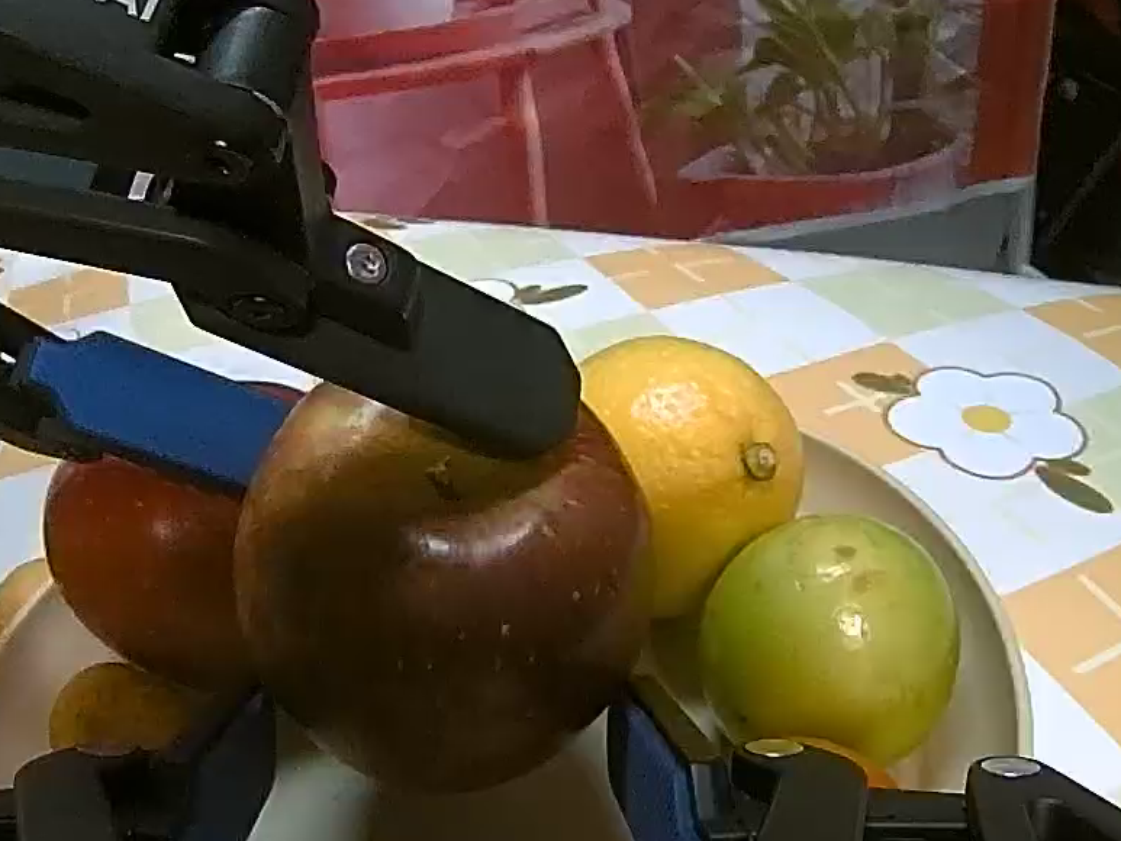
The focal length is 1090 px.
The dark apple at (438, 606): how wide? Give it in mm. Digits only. 52
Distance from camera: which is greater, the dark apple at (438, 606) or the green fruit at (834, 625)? green fruit
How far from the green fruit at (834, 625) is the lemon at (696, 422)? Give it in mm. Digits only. 45
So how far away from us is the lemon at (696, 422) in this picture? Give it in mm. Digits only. 184
